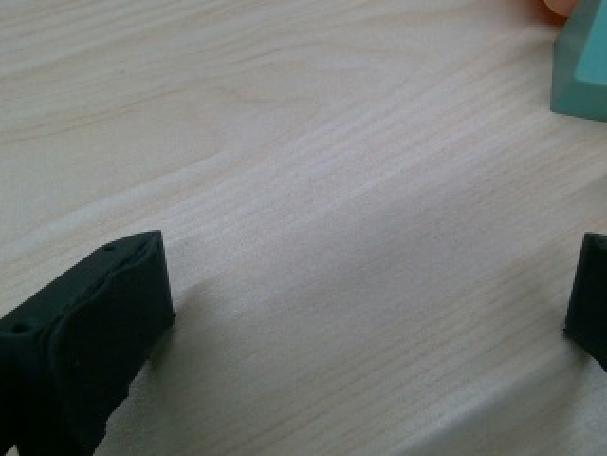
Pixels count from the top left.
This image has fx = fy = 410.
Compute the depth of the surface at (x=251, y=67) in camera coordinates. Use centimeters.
Maybe 13.3 cm.
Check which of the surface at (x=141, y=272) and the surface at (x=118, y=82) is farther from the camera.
The farther one is the surface at (x=118, y=82).
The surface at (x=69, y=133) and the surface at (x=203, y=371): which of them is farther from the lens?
the surface at (x=69, y=133)
